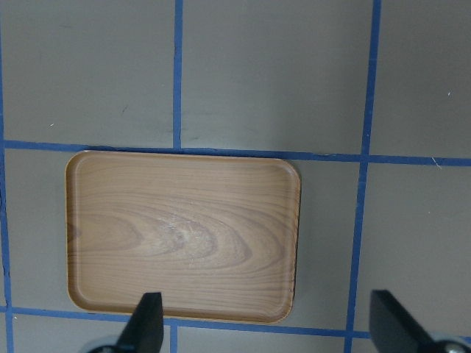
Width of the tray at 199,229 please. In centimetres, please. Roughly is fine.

31 centimetres

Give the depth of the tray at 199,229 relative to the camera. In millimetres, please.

463 millimetres

